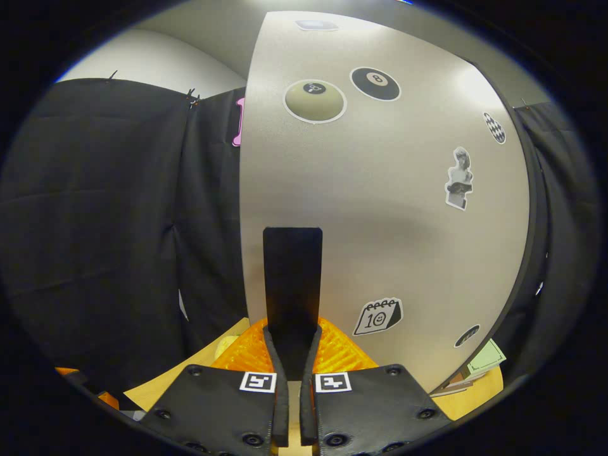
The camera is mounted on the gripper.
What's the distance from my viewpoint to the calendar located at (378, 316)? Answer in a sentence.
Along the camera's viewing axis, the calendar located at (378, 316) is 5.4 inches out.
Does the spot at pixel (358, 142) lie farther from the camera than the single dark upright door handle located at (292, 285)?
yes
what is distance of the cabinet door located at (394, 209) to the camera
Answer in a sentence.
The depth of the cabinet door located at (394, 209) is 5.0 inches.
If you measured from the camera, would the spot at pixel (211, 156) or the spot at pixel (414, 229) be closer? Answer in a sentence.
Between the spot at pixel (414, 229) and the spot at pixel (211, 156), the nearer to the camera turns out to be the spot at pixel (414, 229).
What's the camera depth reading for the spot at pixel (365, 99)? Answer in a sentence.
The camera is separated from the spot at pixel (365, 99) by 4.6 inches.
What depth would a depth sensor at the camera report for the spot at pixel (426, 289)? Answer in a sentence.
From the lens, the spot at pixel (426, 289) is about 5.2 inches away.
